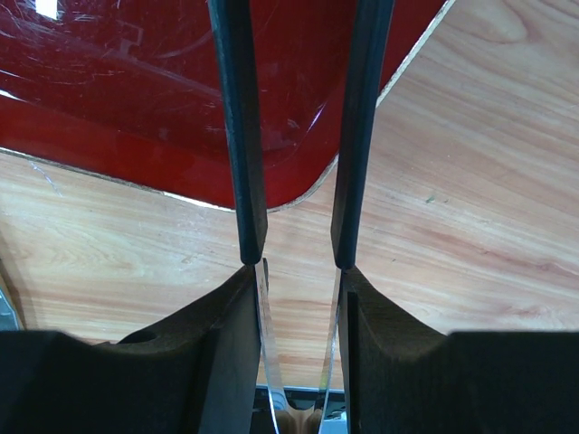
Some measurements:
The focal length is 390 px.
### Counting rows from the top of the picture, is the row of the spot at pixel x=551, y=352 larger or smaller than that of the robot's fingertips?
Larger

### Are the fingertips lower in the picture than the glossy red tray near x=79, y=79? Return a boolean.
True

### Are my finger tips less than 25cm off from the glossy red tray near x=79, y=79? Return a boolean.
True

